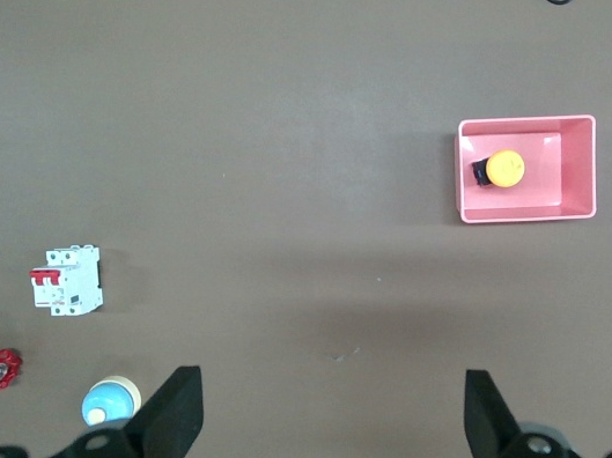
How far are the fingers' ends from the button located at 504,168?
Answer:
Around 35.0 cm, I'd say.
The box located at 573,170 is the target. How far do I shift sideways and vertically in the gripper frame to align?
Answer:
It's 25.1 cm right and 7.3 cm up in the gripper's frame.
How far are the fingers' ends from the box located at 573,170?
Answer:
Around 44.3 cm, I'd say.
